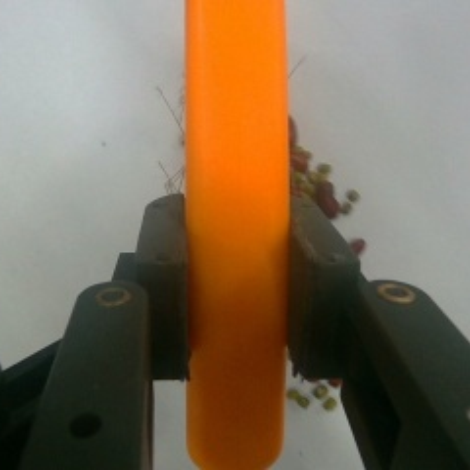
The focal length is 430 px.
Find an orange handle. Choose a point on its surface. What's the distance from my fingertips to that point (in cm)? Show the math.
Where the fingertips would meet: at (231, 259), depth ≈ 11.2 cm
Orange handle: at (235, 49), depth ≈ 7.7 cm
Forward = object depth − fingertip depth = 7.7 − 11.2 = -3.5 cm
Right of the fingertips ≈ -0.2 cm
Down from the fingertips ≈ -4.0 cm
Straight-line distance = √(forward² + right² + down²) = √((-3.5)² + (-0.2)² + (-4.0)²) = 5.3 cm
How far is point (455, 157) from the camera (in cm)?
17.3
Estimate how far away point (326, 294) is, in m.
0.076
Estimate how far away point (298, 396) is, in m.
0.174
